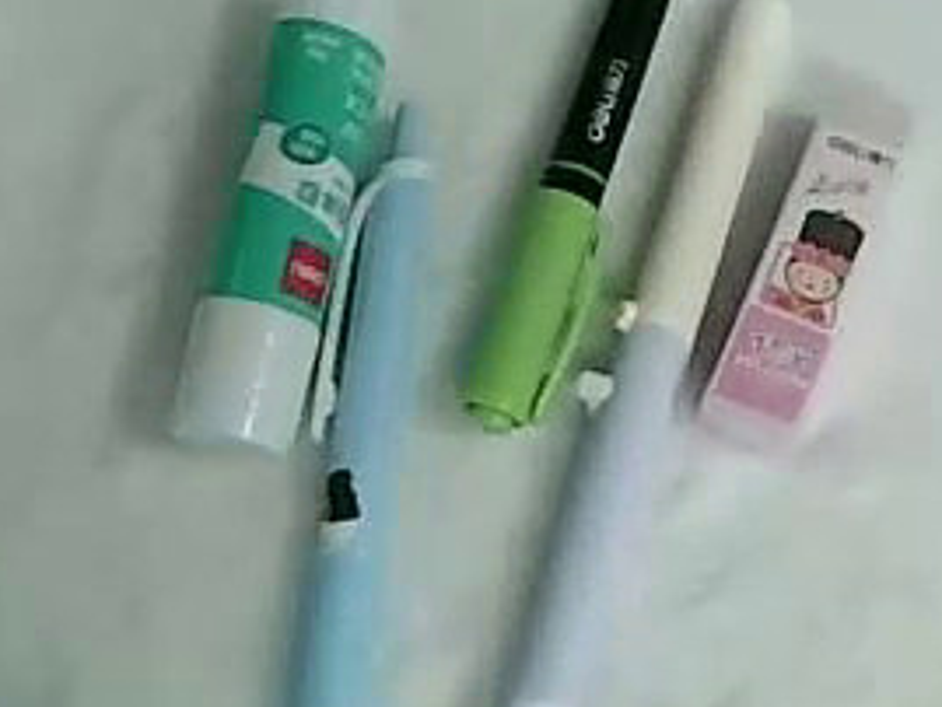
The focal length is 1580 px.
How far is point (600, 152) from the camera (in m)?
0.297
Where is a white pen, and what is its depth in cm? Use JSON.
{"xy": [600, 530], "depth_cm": 28.8}
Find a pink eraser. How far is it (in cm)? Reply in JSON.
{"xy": [786, 330], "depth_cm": 29.5}
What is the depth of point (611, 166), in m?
0.298
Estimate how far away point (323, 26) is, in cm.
29.0
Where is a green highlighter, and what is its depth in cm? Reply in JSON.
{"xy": [551, 288], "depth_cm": 29.2}
